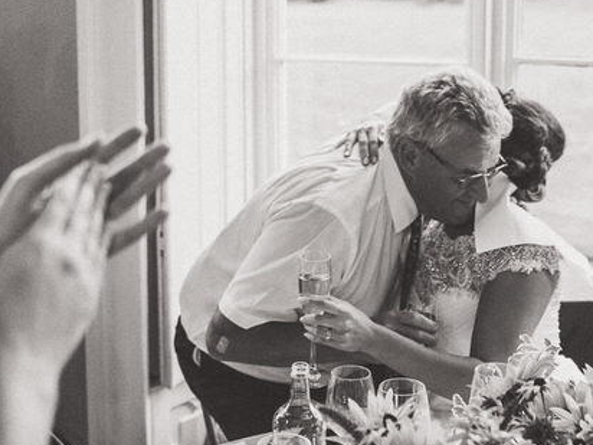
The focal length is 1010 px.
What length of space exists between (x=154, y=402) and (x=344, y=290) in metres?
1.25

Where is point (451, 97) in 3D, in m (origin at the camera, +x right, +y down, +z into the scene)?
(0.33, -0.27, 2.15)

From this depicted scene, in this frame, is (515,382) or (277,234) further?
(277,234)

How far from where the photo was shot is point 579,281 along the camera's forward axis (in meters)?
3.76

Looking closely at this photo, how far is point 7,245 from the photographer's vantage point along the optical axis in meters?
0.77

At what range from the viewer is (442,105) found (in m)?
2.15

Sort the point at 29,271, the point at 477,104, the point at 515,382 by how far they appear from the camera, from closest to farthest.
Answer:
the point at 29,271 → the point at 515,382 → the point at 477,104

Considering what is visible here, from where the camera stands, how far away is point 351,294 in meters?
2.34

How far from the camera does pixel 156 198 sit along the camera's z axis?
334cm

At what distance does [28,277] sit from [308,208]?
1.63 metres

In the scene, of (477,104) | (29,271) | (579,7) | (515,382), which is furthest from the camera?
(579,7)

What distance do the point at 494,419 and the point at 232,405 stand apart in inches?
51.3

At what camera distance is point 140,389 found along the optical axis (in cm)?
330

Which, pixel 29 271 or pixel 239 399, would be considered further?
pixel 239 399

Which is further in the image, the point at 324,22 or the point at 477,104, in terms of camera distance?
the point at 324,22

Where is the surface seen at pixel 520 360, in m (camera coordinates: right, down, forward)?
(0.29, 0.17, 1.30)

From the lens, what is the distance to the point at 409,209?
2286mm

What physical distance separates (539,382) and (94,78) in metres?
2.19

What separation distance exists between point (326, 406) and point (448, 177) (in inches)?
33.9

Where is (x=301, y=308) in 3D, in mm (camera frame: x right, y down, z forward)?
(13, 169, 2058)

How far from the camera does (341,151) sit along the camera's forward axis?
102 inches

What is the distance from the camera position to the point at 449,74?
224cm

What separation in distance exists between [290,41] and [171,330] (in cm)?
122
